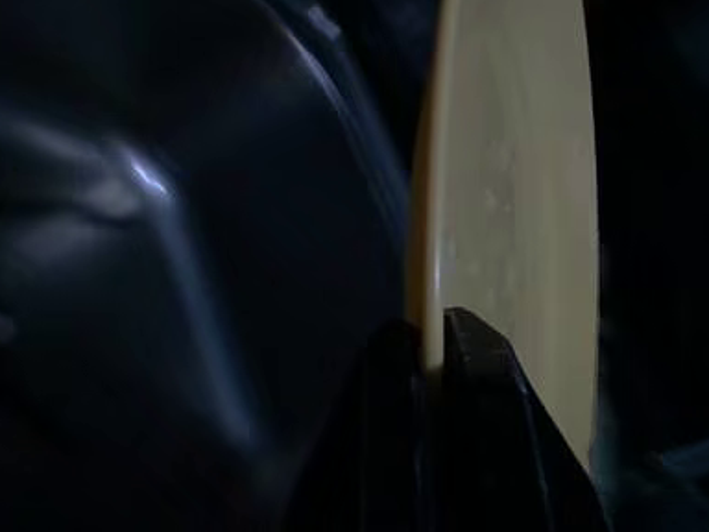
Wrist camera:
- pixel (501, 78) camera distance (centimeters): 18.9
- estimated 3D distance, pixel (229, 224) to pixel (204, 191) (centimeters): 3.5
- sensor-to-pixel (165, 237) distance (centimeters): 60.0
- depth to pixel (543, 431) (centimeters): 7.9
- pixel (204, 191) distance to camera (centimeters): 60.5
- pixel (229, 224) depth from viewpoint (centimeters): 59.9
